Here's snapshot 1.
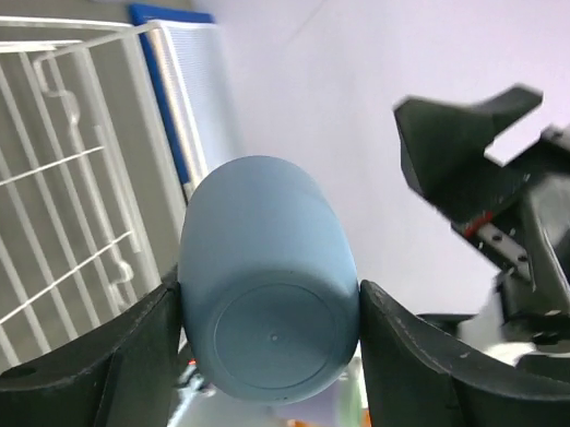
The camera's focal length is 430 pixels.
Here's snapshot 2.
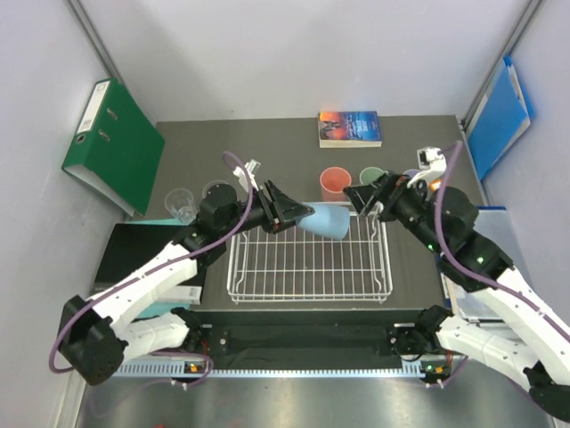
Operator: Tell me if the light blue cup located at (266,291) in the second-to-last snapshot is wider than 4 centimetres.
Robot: Yes.
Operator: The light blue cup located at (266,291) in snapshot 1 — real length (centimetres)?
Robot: 10 centimetres.
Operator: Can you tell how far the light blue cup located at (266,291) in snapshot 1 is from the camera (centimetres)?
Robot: 12 centimetres.
